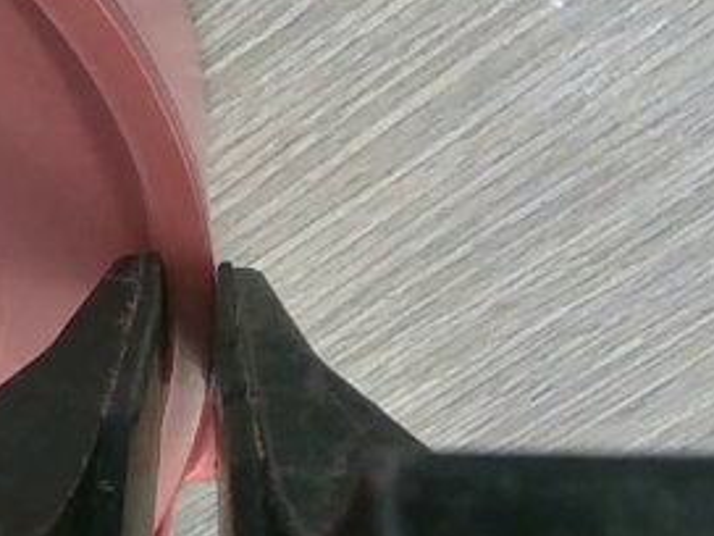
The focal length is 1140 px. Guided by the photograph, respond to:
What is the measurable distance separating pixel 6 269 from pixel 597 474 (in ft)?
0.424

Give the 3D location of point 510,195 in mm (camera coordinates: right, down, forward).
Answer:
(29, -14, 222)

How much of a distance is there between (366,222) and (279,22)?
0.044 m

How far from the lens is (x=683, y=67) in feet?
0.703

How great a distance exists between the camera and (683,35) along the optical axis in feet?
0.693

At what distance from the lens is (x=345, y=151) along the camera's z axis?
8.39 inches

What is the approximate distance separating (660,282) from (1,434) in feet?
0.571

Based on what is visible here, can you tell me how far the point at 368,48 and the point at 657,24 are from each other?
0.052 metres

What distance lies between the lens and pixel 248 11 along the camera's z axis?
19.7 cm

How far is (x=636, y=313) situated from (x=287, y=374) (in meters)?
0.150

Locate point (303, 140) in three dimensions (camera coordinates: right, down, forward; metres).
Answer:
(-0.010, -0.024, 0.211)

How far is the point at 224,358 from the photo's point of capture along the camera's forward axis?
111 mm

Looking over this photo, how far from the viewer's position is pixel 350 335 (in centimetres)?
23.3

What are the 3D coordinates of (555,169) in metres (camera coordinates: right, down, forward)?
(0.037, -0.019, 0.221)

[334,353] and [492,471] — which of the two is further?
[334,353]

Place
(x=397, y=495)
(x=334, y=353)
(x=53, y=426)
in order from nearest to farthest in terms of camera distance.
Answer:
(x=397, y=495) < (x=53, y=426) < (x=334, y=353)

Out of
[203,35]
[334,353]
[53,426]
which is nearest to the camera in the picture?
[53,426]

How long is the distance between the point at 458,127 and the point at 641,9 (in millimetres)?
39

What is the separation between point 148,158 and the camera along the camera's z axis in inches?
5.25

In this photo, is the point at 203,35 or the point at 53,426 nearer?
the point at 53,426

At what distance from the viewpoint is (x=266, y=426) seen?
90 millimetres

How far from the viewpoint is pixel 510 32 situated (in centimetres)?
20.6

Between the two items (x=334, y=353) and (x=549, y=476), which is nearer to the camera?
(x=549, y=476)
